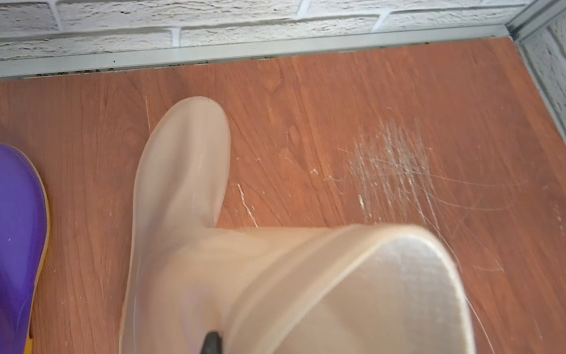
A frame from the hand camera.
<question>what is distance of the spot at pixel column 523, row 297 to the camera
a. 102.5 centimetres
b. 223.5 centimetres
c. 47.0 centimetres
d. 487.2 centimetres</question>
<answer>c</answer>
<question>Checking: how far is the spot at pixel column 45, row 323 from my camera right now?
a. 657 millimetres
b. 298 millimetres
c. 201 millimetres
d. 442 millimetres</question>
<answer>b</answer>
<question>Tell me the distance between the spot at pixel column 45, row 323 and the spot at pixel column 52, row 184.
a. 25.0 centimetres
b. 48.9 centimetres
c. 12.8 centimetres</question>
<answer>c</answer>
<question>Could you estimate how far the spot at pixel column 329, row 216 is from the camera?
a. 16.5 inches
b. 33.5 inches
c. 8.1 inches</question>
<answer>a</answer>
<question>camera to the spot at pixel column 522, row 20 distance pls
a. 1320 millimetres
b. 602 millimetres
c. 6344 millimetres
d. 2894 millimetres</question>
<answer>b</answer>
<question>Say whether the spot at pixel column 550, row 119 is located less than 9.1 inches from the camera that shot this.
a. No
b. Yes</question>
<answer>a</answer>
